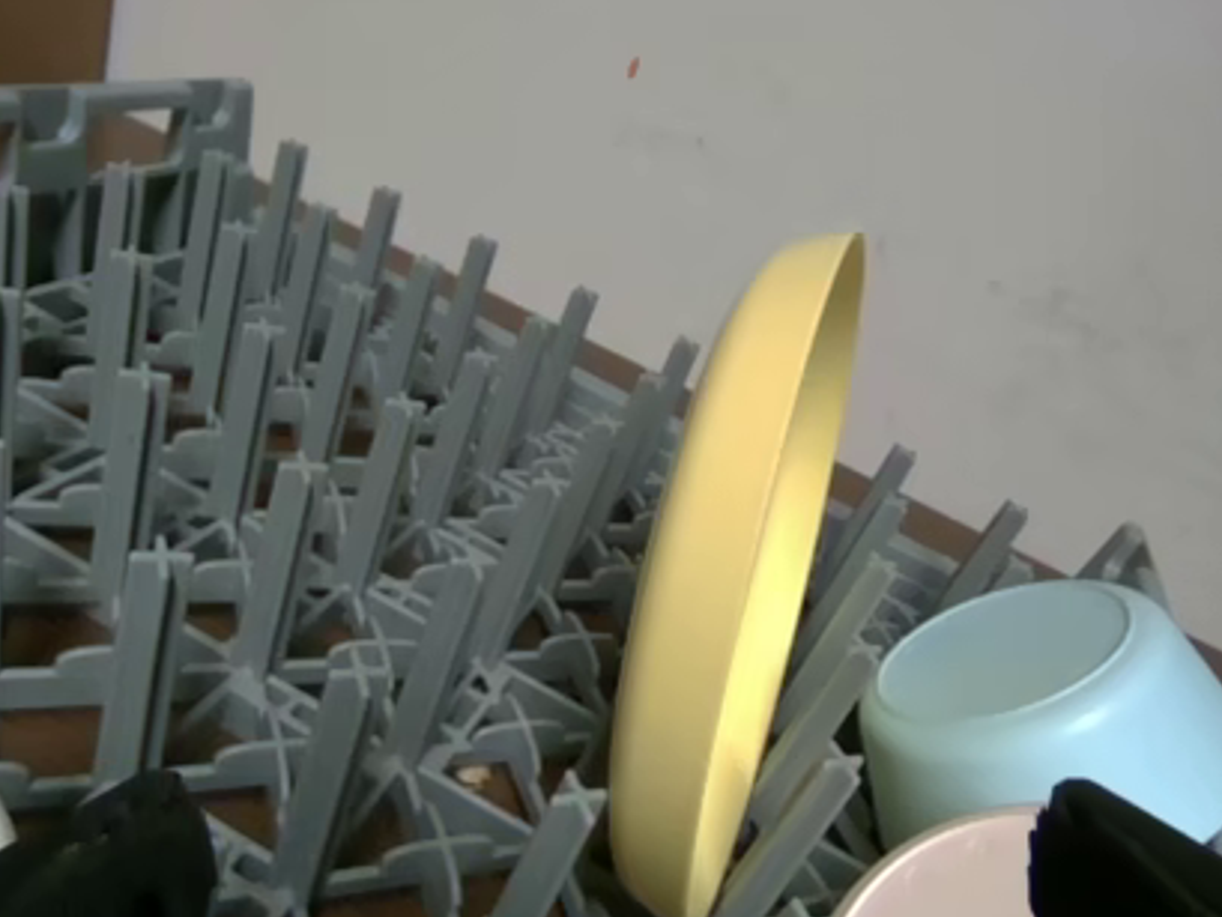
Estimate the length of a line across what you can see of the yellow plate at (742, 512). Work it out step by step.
Actual size ≈ 14.7 cm
Edge pixels: (645, 904), (804, 242)
Size in pixels = sqrt((804 - 645)^2 + (904 - 242)^2) = 681 px
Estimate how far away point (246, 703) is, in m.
0.281
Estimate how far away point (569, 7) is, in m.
0.563
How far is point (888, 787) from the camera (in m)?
0.299
